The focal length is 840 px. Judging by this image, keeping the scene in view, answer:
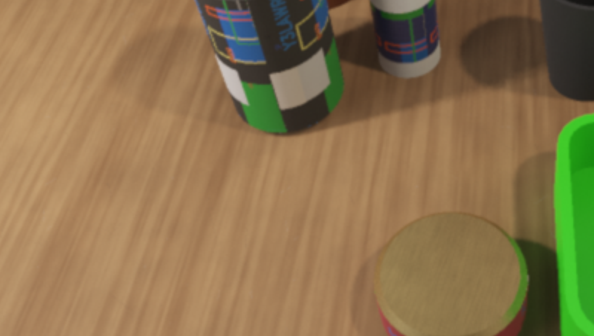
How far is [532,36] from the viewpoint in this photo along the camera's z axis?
1.977 feet

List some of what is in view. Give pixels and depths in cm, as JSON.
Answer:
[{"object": "can", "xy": [452, 290], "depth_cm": 45.3}, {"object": "jar", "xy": [265, 11], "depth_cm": 49.8}]

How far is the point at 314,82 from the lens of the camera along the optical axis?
21.90 inches

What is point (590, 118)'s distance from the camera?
0.487 meters

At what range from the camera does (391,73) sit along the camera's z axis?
605 mm

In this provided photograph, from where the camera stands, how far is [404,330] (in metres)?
0.448

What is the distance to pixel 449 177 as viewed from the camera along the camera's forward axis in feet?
1.775

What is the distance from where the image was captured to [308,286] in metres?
0.514
